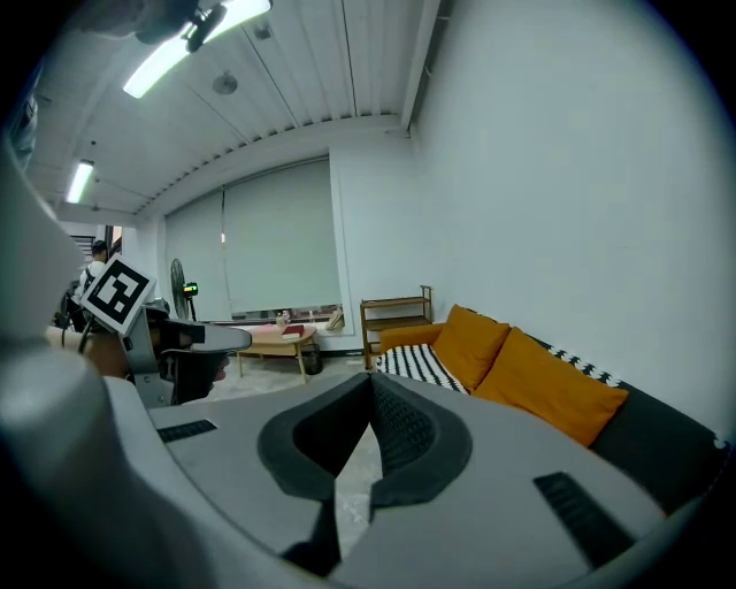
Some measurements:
| 3D distance between the spot at (328, 231) and the spot at (267, 237) | 3 feet |
| line length the spot at (447, 203) to the spot at (232, 189) | 10 feet |
| the spot at (328, 231) vs the spot at (447, 203) nearer | the spot at (447, 203) |
| depth of the spot at (232, 189) | 7 feet |
| deeper object, the spot at (462, 324) vs the spot at (465, 267) | the spot at (465, 267) |
| depth to the spot at (309, 303) | 7 feet |
| the spot at (267, 237) range from camera | 7 feet |
| measured distance the spot at (462, 324) to the spot at (309, 303) | 6 feet |
